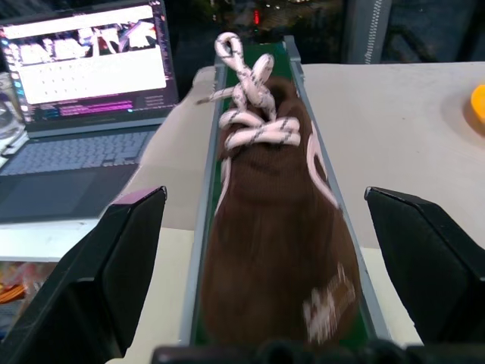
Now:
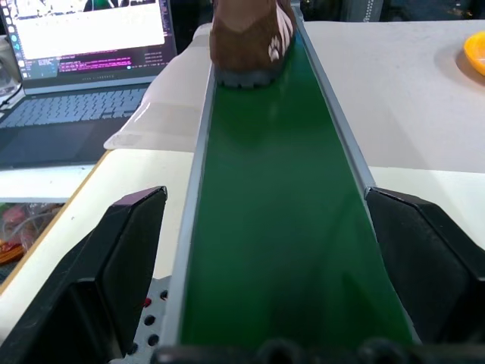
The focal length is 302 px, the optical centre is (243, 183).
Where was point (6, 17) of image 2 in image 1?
[10, 64]
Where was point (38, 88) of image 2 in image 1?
[41, 131]
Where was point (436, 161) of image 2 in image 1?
hidden
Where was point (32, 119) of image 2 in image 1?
[34, 166]
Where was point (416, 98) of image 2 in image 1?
[422, 157]
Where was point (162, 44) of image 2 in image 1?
[163, 88]
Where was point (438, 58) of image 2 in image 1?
[443, 108]
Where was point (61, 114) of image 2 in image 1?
[62, 160]
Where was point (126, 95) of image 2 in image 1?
[128, 139]
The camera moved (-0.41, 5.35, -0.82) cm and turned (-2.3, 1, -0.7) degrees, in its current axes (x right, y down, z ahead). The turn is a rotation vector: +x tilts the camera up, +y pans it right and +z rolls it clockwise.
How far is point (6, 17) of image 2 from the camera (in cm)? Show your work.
Match in image 1: (10, 64)
Lens distortion: too large to triangulate
Depth by eye: about 52.7 cm
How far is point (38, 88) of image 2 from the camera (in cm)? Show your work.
Match in image 1: (41, 131)
Lens distortion: too large to triangulate
Depth by eye: about 54.8 cm
